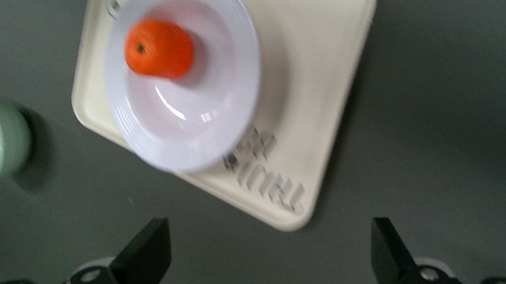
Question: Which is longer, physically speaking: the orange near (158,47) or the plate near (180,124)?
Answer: the plate

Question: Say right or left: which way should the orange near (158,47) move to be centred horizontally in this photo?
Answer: right

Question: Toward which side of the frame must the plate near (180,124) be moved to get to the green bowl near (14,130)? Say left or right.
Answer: left

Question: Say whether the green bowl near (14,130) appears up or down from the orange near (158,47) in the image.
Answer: down

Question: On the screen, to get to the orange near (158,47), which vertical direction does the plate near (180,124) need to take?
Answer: up

